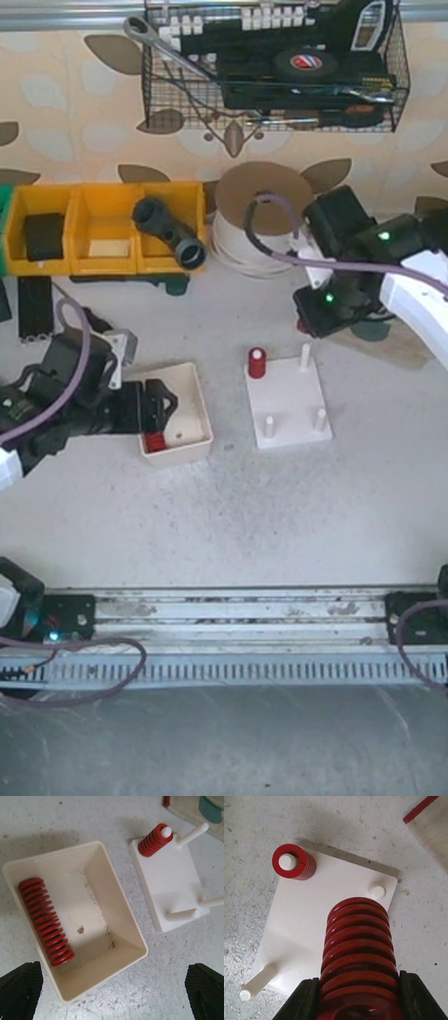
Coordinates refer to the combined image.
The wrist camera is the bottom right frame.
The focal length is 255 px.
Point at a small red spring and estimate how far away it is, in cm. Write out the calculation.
Location: (294, 862)
Opposite edges: (291, 877), (297, 845)
Size in the image = sqrt((297 - 291)**2 + (877 - 845)**2) = 33 px
Actual size ~ 2.8 cm
Distance from the camera = focal length * actual size / size in the image = 255 * 2.8 / 33 = 21.6 cm
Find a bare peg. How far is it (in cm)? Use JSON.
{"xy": [377, 890], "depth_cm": 27.4}
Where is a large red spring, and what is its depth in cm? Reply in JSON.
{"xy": [357, 967], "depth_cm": 8.6}
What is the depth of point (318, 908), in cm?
27.6
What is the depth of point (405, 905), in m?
0.281
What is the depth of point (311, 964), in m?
0.273
